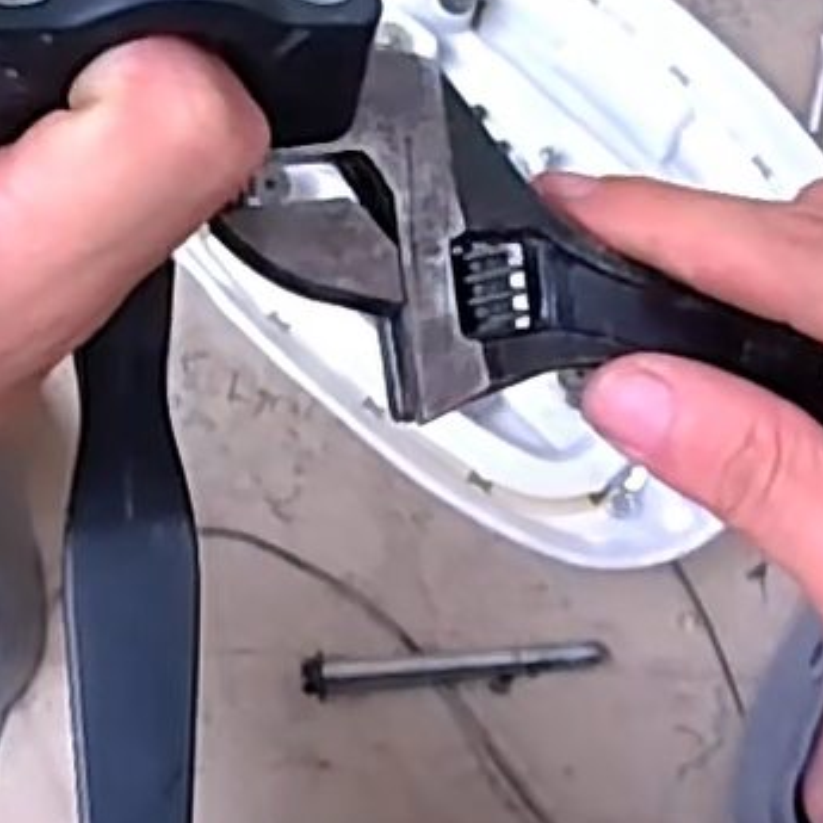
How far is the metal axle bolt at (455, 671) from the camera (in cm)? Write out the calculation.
Edges: (301, 677), (609, 661)
True size ~ 15.1 cm
Size in pixels = sqrt((609 - 301)**2 + (677 - 661)**2) = 308 px
Focal length ~ 1430 px
Depth = focal length * true size / size in pixels = 1430 * 15.1 / 308 = 70.1 cm
